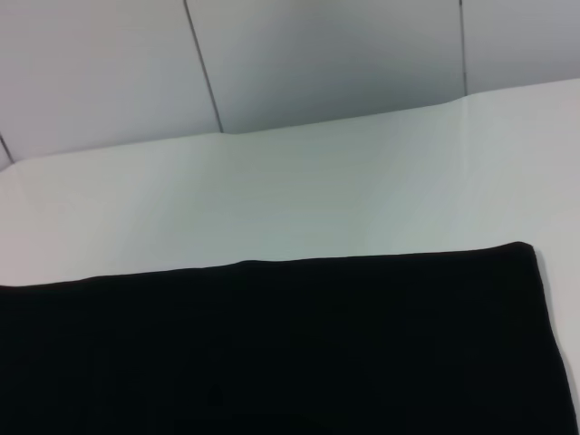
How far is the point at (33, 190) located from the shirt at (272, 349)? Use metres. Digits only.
0.588
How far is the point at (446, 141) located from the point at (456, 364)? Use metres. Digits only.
0.384
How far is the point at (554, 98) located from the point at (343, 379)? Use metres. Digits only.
0.551
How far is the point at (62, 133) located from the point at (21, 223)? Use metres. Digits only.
0.248
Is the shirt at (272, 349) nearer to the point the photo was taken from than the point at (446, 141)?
yes
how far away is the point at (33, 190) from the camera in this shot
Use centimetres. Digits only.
83.2
